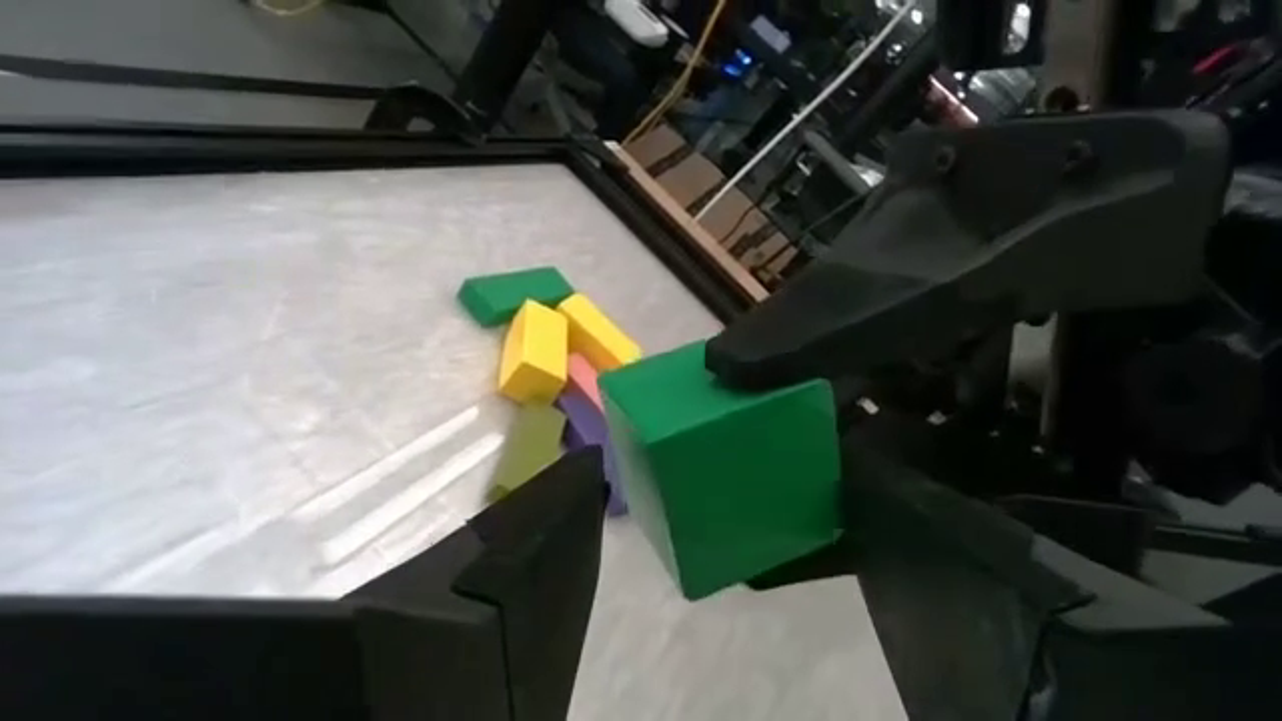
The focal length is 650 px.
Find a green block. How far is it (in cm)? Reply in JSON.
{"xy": [728, 457], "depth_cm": 9.7}
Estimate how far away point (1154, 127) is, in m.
0.102
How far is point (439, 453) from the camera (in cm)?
32.0
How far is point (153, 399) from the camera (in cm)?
25.2
